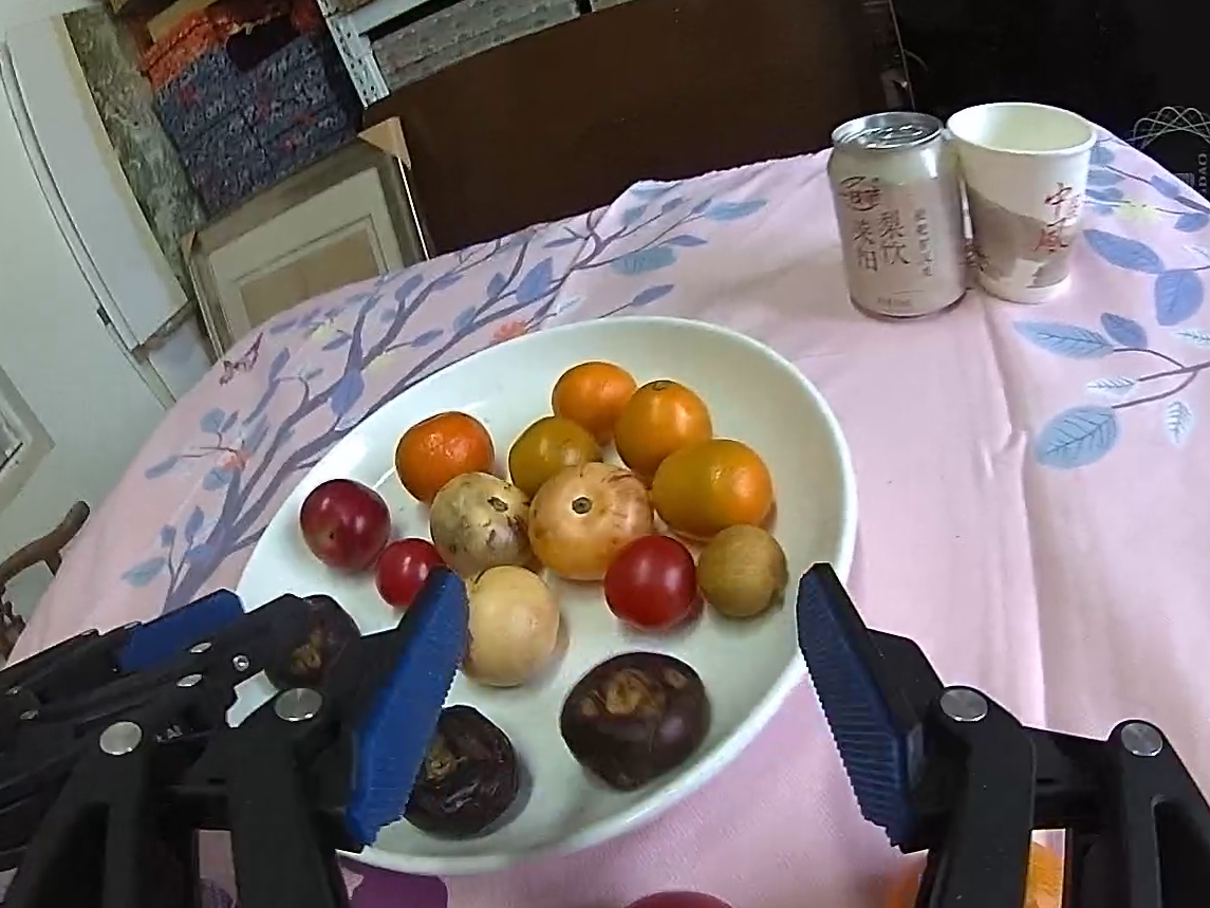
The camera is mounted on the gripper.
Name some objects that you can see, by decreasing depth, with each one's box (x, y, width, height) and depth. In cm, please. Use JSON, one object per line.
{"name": "silver drink can", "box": [827, 112, 140, 206], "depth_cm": 25.8}
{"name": "red cherry tomato", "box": [299, 479, 92, 92], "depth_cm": 25.6}
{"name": "white plate", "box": [238, 317, 618, 557], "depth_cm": 25.2}
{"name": "beige round fruit", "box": [508, 415, 93, 82], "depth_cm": 25.1}
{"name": "red cherry tomato", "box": [375, 538, 69, 72], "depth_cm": 23.3}
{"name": "white paper cup", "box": [948, 103, 148, 200], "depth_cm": 22.6}
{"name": "beige round fruit", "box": [429, 471, 101, 107], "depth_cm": 22.4}
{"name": "beige round fruit", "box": [530, 462, 124, 119], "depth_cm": 21.8}
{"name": "red cherry tomato", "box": [603, 535, 93, 95], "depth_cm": 19.5}
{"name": "beige round fruit", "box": [464, 566, 97, 121], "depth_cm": 19.3}
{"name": "beige round fruit", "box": [696, 524, 92, 94], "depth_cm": 18.9}
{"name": "dark brown chestnut", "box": [560, 652, 150, 139], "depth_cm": 15.9}
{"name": "dark brown chestnut", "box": [406, 705, 115, 133], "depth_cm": 15.7}

